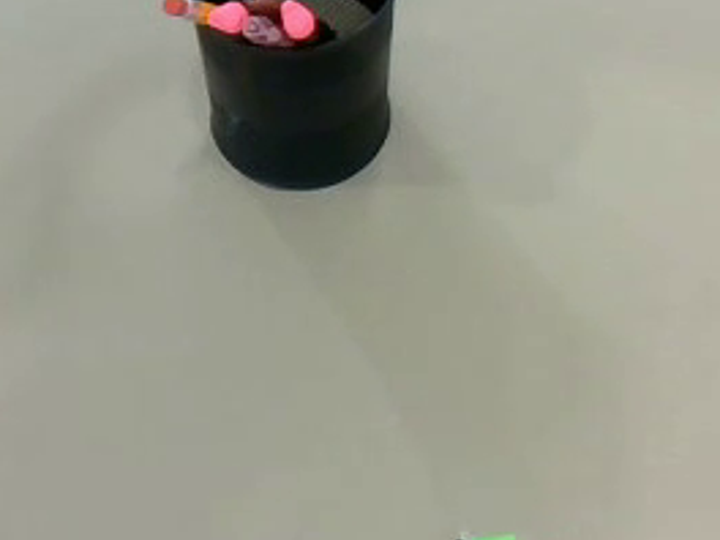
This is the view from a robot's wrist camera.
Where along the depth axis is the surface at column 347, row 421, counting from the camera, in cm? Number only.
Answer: 39.1
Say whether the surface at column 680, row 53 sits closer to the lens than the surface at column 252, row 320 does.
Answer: no
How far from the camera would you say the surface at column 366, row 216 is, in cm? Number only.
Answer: 43.0
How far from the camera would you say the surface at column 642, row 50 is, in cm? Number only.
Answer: 47.3
